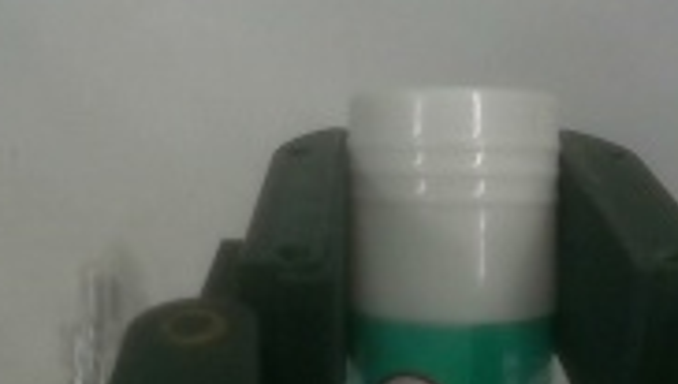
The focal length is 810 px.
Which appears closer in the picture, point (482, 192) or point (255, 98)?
point (482, 192)

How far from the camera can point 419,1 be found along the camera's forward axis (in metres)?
0.162

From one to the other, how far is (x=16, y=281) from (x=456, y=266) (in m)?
0.116

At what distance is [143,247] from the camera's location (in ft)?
0.527

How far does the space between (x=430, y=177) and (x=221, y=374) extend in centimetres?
2.6

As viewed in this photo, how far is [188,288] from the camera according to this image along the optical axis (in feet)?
0.518

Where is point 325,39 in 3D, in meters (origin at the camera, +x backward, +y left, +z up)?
(-0.163, 0.002, 0.031)

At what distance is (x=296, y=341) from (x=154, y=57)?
0.112 m

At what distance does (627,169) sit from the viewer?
0.085 meters

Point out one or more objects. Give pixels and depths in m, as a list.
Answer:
- green glue stick [452, 307]: 0.074 m

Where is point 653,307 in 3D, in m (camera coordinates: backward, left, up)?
(-0.067, -0.026, -0.010)

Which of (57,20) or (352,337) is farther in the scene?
(57,20)

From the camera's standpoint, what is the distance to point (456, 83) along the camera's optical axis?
157 millimetres

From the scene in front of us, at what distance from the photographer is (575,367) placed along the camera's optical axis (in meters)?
0.079

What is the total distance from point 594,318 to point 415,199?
20mm

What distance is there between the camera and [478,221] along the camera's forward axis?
74mm

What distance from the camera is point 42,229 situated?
0.539 ft
